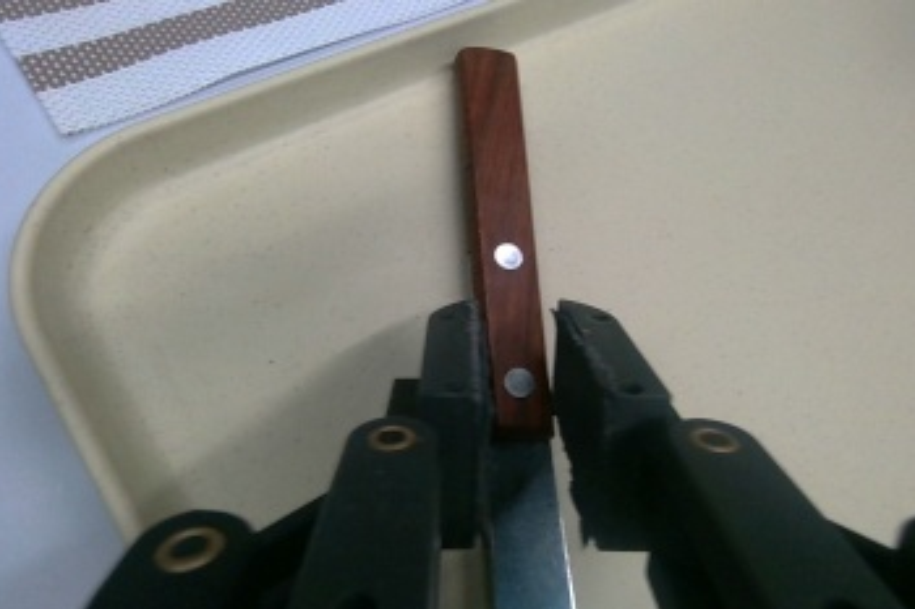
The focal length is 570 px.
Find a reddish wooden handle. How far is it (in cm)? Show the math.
Location: (498, 223)
Opposite edges: (469, 247), (534, 241)
Size in pixels = √((534 − 469)² + (247 − 241)²) = 65 px
True size ≈ 1.2 cm
Distance = focal length × true size ÷ size in pixels = 570 × 1.2 ÷ 65 = 10.5 cm
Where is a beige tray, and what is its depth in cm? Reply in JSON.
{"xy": [58, 262], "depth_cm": 10.3}
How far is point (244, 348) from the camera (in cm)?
11.0
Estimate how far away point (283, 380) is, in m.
0.11
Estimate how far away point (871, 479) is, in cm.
12.5
